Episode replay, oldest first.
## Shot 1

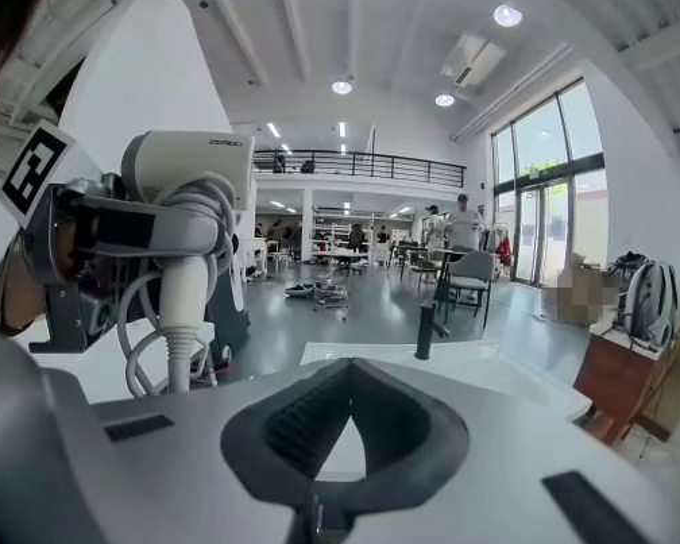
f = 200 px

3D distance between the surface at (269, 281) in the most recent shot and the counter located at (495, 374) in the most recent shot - 3.38 m
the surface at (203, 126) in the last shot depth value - 2.00 m
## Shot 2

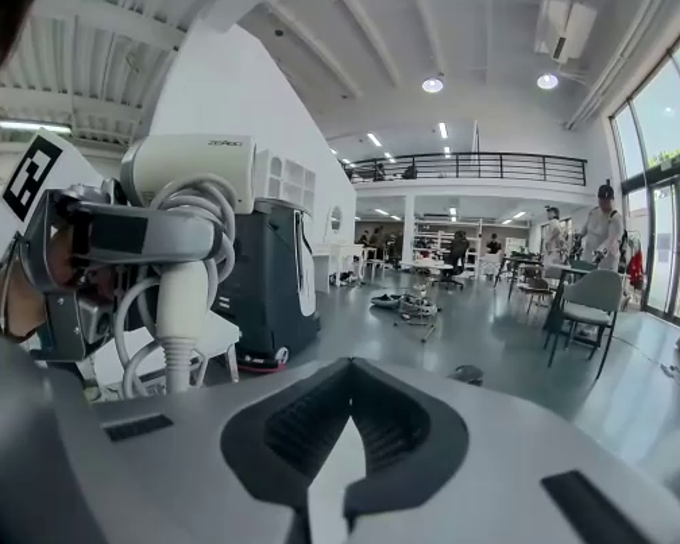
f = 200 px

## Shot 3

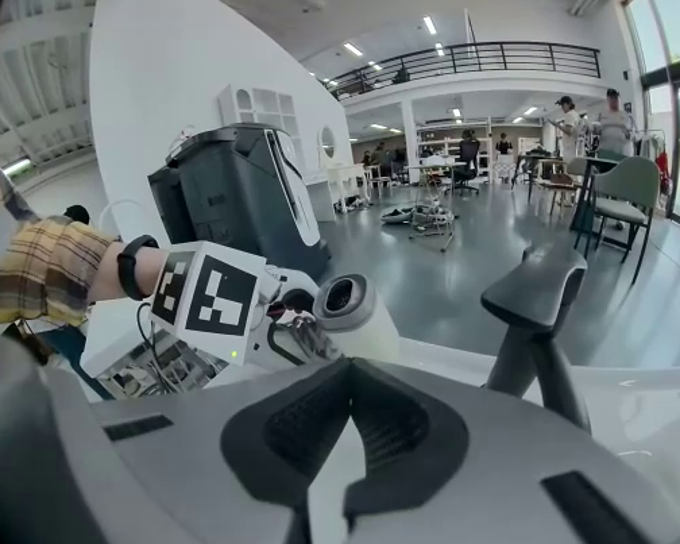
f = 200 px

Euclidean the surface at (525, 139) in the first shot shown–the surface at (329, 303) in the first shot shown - 5.95 m
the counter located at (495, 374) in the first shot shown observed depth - 0.46 m
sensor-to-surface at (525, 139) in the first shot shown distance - 3.25 m
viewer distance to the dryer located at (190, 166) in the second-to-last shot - 0.12 m
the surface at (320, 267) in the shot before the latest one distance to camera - 3.02 m
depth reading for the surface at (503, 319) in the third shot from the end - 2.04 m
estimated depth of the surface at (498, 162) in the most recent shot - 3.91 m
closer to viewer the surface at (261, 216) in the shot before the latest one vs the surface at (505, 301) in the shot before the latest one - the surface at (261, 216) in the shot before the latest one
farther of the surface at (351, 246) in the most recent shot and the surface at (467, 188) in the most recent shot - the surface at (467, 188) in the most recent shot
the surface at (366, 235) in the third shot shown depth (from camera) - 2.09 m
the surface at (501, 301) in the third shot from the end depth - 2.69 m
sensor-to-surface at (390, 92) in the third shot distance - 3.66 m
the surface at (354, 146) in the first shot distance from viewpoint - 5.71 m
